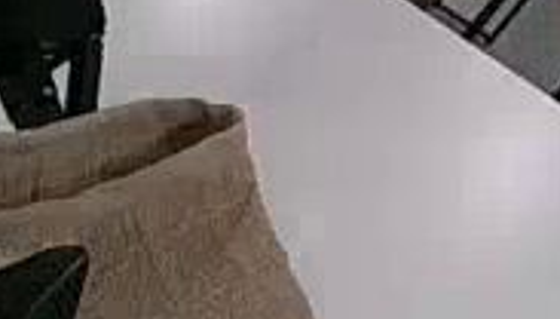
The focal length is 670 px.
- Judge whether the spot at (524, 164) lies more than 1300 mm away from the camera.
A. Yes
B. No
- B
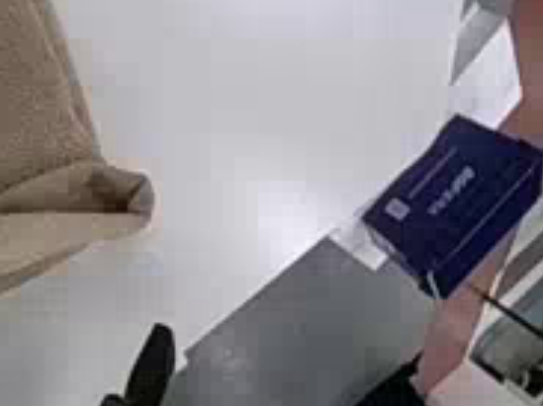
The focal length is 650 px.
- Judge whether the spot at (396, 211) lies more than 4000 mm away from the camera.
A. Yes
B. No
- B
